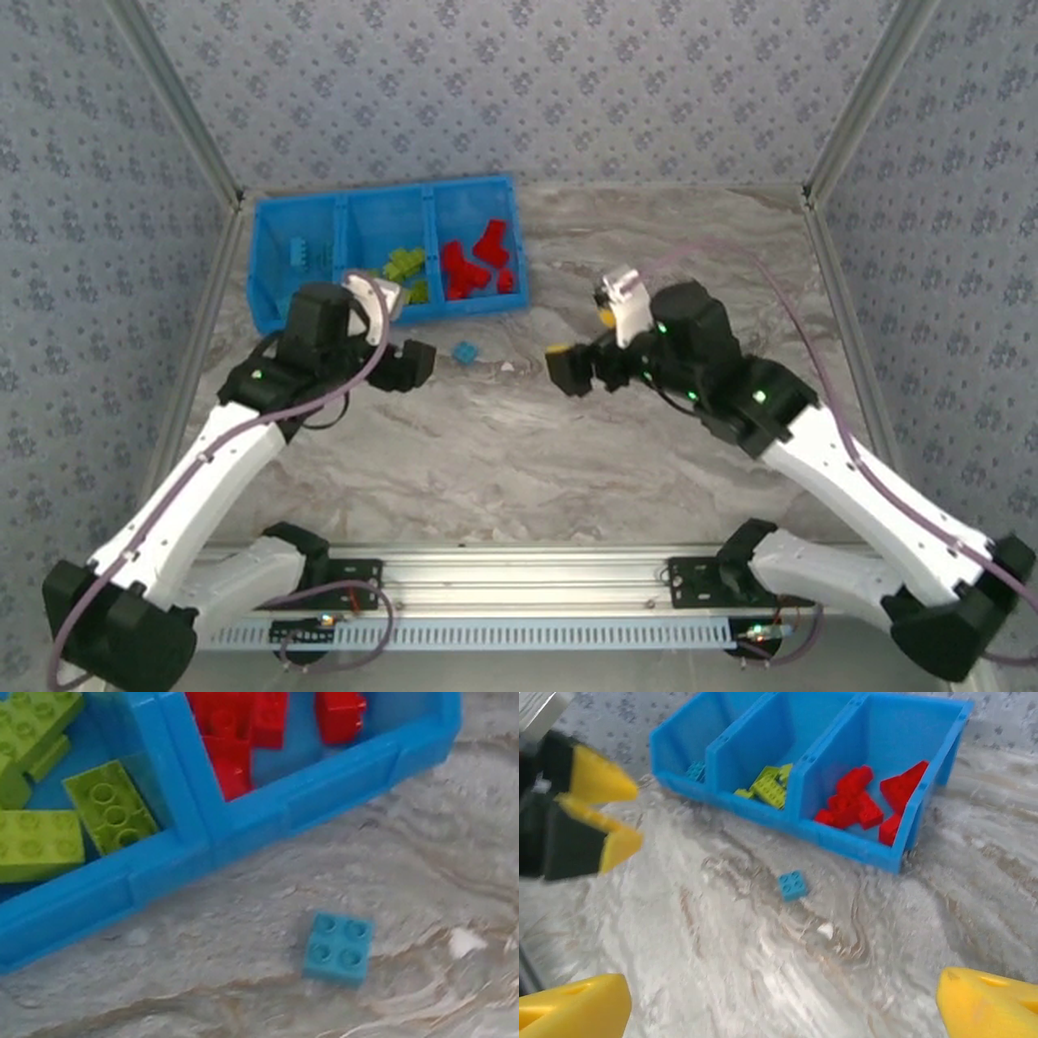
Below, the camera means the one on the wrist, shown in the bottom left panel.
Looking at the picture, what's the actual width of the loose brick at (339, 947) (inches)? Leave out the unit. -> 1.3
